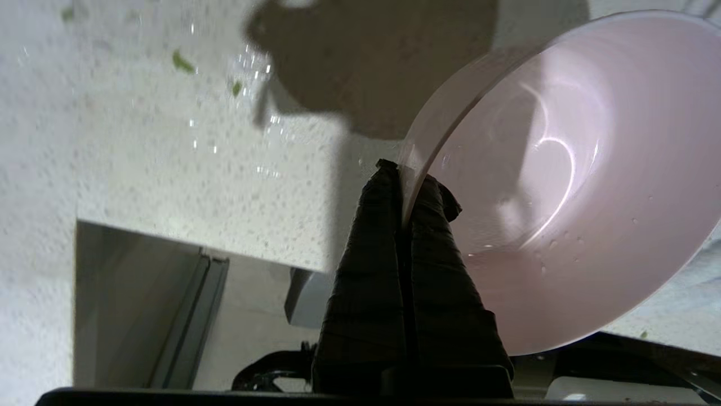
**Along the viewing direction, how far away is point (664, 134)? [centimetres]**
Point (664, 134) sits about 14.6 centimetres away.

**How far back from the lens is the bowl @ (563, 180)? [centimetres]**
Depth: 17.4 centimetres.

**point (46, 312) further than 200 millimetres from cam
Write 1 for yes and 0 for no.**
1

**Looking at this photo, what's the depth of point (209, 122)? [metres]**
Roughly 0.227 metres.

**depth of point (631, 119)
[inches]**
Estimated at 5.9 inches.

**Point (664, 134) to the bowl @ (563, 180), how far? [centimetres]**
Around 4.1 centimetres.

